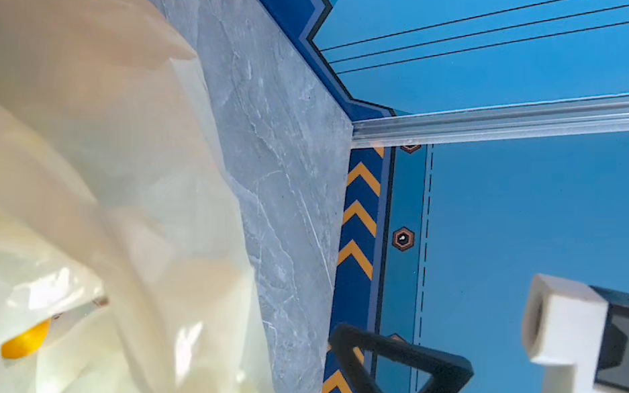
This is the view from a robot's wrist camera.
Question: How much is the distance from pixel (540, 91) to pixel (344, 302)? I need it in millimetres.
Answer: 507

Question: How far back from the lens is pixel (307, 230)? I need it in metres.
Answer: 0.784

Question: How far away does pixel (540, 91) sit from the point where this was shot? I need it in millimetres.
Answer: 838

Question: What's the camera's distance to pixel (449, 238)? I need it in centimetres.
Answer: 89.7

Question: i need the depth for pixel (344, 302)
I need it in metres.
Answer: 0.942

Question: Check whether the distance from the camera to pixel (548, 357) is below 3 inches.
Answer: no

